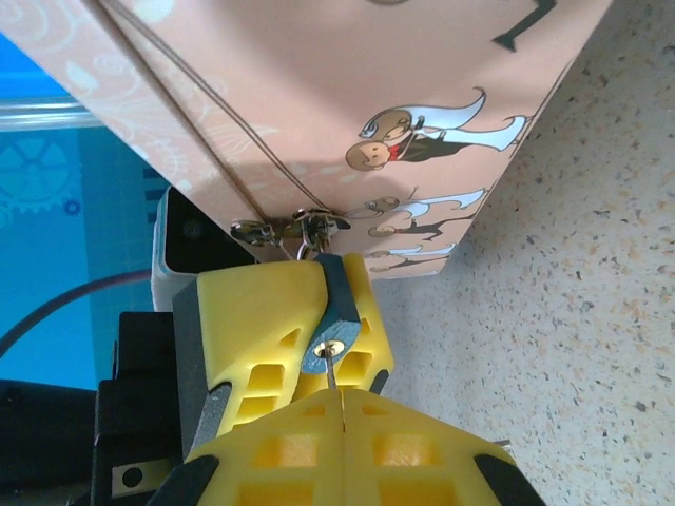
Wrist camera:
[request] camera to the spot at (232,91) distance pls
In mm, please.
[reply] approx. 68mm
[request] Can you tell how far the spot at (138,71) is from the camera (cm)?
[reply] approx. 6.0cm
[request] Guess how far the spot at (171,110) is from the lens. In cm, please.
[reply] approx. 6.9cm
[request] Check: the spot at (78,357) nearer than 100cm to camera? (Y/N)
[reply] Y
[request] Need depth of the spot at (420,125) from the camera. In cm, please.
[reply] approx. 8.4cm
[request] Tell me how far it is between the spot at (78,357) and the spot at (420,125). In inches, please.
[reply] approx. 30.6in
